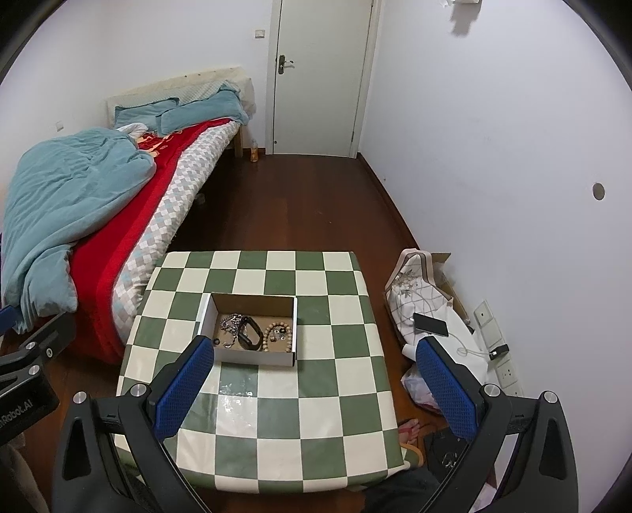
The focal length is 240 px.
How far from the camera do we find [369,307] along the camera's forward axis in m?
0.55

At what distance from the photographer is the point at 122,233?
57.4 centimetres

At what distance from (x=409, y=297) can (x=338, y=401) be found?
582 millimetres

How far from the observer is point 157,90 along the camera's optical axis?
4.666ft

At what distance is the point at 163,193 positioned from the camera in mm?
770

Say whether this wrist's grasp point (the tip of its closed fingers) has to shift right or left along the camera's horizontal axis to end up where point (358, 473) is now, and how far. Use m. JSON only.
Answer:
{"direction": "right", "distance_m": 0.074}

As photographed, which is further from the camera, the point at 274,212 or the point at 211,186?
the point at 211,186

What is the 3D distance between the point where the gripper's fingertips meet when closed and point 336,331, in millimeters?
383

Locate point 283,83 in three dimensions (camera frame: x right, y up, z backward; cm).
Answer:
(-27.1, 162.6, -167.7)

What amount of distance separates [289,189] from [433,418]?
1.66 m

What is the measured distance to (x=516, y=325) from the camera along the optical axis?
0.58 m

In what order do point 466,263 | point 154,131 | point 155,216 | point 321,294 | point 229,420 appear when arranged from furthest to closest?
point 154,131 > point 466,263 > point 155,216 > point 321,294 > point 229,420

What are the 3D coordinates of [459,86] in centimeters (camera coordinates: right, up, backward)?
(65.1, 81.4, -71.2)

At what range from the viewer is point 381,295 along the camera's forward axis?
3.733 ft

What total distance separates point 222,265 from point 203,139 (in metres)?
1.07

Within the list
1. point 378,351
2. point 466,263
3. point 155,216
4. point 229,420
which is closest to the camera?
point 229,420

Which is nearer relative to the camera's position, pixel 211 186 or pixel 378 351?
pixel 378 351

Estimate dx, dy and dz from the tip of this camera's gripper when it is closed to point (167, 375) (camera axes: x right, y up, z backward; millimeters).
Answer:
(-57, -5, 55)

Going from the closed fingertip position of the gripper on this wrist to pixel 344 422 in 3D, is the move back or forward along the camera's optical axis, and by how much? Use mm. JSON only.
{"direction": "forward", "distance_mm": 237}

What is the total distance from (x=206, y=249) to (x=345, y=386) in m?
1.08

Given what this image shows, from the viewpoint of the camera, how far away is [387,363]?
2.913ft

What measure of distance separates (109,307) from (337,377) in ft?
1.87

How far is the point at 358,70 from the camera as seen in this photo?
1611 mm

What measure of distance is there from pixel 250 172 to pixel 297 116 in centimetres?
71.2

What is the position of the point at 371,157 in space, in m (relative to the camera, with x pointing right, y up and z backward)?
(0.507, 0.981, -1.962)

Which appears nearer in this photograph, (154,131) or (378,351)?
(378,351)

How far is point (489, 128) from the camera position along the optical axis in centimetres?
62.4
